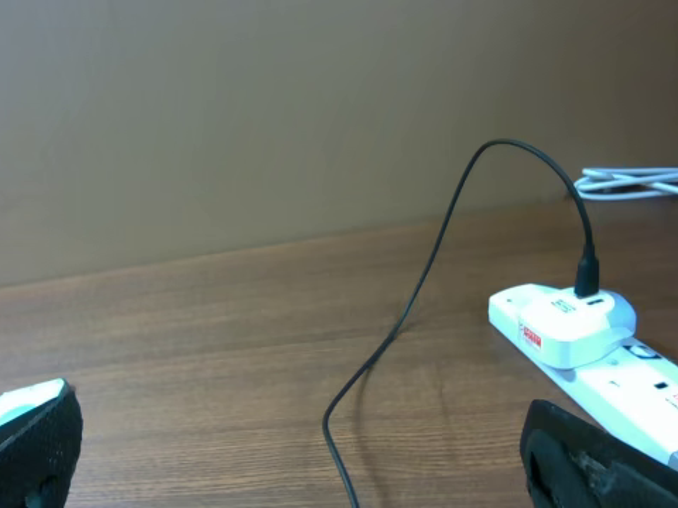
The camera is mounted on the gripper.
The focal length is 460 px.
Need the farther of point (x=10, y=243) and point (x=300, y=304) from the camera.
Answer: point (x=10, y=243)
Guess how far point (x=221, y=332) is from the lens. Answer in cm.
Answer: 45.5 cm
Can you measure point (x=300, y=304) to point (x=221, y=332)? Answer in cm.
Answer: 8.6 cm
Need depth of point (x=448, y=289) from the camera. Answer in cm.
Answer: 46.2 cm
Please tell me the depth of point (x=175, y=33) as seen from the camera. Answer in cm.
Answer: 51.8 cm
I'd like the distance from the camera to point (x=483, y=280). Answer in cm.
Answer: 46.9 cm
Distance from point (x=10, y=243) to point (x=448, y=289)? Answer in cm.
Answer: 60.6 cm
